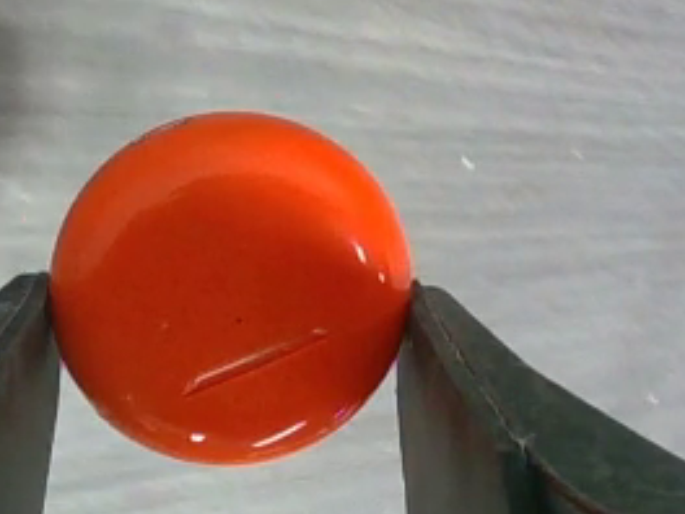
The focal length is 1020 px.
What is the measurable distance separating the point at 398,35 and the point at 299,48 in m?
0.028

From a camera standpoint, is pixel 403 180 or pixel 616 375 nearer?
pixel 403 180

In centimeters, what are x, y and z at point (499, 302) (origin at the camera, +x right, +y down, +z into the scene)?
(4.2, 1.2, 28.5)

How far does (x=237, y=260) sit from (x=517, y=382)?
3.9 centimetres

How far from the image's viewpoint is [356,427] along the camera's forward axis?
0.863ft

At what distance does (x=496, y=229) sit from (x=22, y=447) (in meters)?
0.180

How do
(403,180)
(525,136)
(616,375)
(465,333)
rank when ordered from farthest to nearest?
(616,375), (525,136), (403,180), (465,333)

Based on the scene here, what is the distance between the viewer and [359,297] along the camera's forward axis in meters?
0.132

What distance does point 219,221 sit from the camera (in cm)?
12.6

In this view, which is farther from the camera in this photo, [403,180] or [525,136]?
[525,136]

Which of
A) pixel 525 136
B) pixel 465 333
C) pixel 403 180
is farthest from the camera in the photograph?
pixel 525 136

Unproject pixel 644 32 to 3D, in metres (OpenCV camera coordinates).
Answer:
(0.083, -0.062, 0.286)

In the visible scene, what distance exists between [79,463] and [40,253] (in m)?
0.049

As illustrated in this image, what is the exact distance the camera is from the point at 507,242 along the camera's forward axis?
0.910 ft

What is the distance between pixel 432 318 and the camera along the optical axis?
12.9 cm

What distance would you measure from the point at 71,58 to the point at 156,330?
0.227ft

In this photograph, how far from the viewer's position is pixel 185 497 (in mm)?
232

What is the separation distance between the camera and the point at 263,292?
12.9 centimetres

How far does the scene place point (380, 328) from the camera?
5.31 inches

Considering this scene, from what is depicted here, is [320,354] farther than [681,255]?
No

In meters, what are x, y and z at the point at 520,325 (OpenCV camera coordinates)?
(0.049, 0.019, 0.295)

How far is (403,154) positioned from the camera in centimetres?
24.0

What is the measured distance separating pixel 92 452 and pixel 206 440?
84mm
